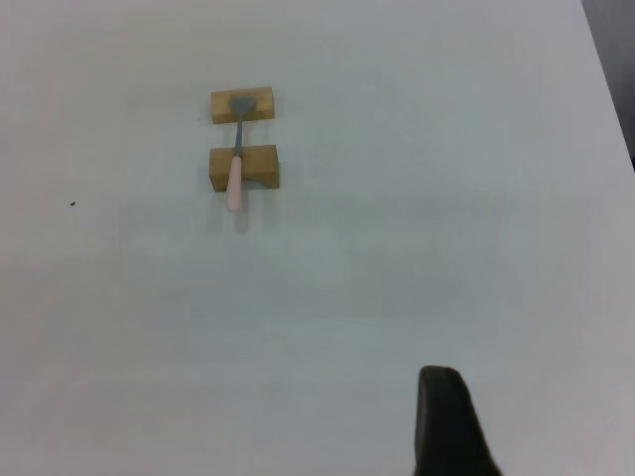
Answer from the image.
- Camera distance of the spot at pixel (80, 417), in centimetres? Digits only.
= 47.1
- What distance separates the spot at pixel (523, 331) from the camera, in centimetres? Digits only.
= 49.6
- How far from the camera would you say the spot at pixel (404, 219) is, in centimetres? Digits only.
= 55.0
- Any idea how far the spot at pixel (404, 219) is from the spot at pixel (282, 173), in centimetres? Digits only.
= 12.5
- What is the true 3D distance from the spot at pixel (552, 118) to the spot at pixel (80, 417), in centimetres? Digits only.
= 50.8
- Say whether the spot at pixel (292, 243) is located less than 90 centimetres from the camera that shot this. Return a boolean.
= true
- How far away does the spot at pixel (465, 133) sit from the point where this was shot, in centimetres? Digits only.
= 59.7
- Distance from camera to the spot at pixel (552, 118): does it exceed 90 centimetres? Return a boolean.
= false
